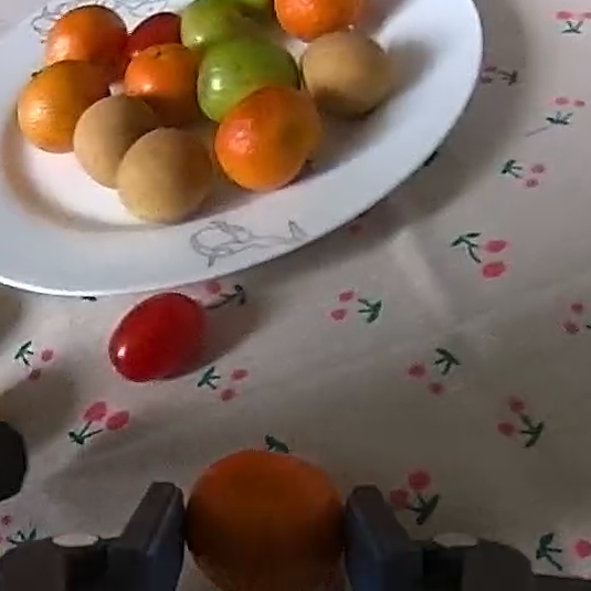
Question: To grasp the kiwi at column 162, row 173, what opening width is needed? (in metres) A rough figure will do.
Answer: 0.03

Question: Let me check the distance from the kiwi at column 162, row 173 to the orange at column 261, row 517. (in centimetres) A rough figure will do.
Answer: 13

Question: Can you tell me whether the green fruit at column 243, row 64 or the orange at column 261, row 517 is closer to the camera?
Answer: orange

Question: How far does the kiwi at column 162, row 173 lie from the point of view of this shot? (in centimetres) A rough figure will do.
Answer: 24

